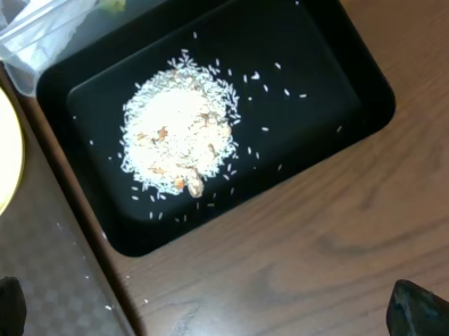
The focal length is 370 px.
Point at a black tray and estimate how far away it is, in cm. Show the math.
Pixel: (266, 19)
Edge pixels: (74, 171), (350, 24)
Size in pixels = sqrt((350 - 74)^2 + (171 - 24)^2) = 313 px
Real size: about 27.8 cm
Depth = focal length * real size / size in pixels = 370 * 27.8 / 313 = 32.9 cm
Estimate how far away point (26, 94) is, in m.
0.358
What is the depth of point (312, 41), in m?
0.347
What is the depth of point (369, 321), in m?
0.334
